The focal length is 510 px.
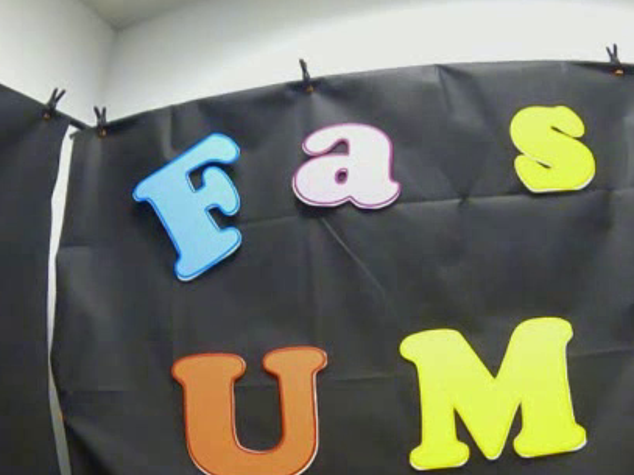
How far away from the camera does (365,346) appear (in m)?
0.890

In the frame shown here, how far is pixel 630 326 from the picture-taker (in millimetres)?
783

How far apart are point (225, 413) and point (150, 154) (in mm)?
721

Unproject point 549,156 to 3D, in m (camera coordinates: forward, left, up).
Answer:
(0.972, -0.485, 0.216)

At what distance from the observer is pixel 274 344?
91.8 centimetres

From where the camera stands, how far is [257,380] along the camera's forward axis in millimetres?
891

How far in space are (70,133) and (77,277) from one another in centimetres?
47.3

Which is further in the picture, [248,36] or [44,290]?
[248,36]

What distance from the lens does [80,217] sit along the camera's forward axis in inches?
44.26

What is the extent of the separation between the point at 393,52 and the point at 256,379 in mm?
1112

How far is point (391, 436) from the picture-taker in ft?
2.612

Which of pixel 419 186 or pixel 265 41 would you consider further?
pixel 265 41

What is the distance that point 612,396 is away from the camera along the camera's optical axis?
2.404 ft

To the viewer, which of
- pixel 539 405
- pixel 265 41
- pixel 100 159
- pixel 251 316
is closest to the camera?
pixel 539 405

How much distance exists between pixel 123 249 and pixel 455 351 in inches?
30.07

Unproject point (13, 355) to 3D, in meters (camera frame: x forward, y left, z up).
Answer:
(0.860, 0.631, -0.242)

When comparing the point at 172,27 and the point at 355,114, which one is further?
the point at 172,27

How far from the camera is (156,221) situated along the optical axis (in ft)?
3.606

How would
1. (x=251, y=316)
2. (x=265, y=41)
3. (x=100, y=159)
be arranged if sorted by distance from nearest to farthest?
(x=251, y=316)
(x=100, y=159)
(x=265, y=41)

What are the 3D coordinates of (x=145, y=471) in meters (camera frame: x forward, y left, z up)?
(0.836, 0.349, -0.505)

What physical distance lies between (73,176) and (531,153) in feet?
3.549

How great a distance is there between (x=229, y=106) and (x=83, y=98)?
78.3cm

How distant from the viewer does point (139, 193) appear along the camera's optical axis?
112.2 centimetres
